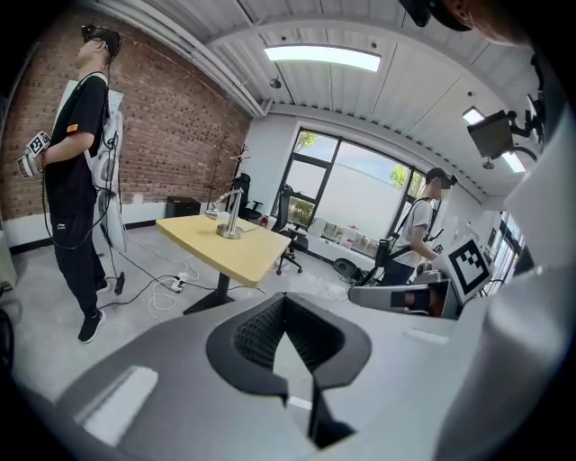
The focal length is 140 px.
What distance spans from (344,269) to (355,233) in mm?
771

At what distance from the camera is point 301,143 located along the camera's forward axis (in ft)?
9.212

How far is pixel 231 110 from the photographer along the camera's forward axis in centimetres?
211.5

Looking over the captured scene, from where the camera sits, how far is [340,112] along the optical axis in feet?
6.866

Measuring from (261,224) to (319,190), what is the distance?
144.5 cm

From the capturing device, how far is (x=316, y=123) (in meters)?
2.364

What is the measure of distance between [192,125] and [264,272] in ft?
8.304

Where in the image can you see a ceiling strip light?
(321,58)

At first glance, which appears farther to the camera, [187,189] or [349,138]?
[349,138]

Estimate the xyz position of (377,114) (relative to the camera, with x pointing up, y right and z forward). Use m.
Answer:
(1.952, 1.626, 1.658)

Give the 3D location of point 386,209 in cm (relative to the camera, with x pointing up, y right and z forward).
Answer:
(39.1, 219.9, 248.3)

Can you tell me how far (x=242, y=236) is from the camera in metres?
0.735

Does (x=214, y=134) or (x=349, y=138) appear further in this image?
(x=349, y=138)

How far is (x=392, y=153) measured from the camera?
84.01 inches

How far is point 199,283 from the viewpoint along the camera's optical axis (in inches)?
45.24

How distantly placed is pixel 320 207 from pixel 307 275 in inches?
60.36

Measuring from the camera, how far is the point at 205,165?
2.245 m

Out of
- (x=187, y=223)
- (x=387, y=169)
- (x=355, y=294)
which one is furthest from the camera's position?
(x=387, y=169)

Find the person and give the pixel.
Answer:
[72, 171]
